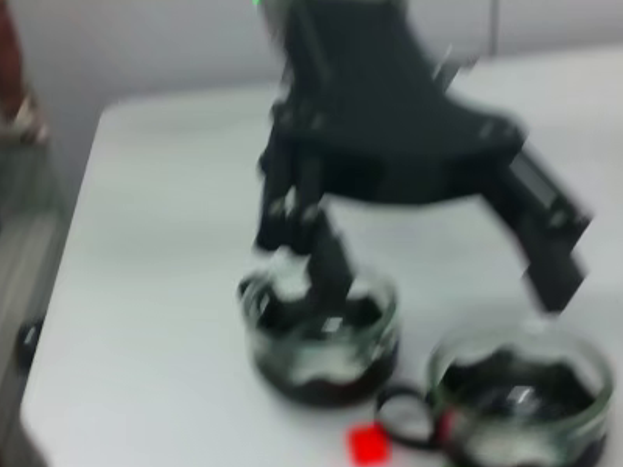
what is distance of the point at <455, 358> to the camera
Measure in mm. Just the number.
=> 421
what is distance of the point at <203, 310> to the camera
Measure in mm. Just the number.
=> 523
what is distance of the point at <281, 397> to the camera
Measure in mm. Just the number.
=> 455
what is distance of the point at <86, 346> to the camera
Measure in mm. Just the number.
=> 505
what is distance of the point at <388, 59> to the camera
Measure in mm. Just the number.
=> 367
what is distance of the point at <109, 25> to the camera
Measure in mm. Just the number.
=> 809
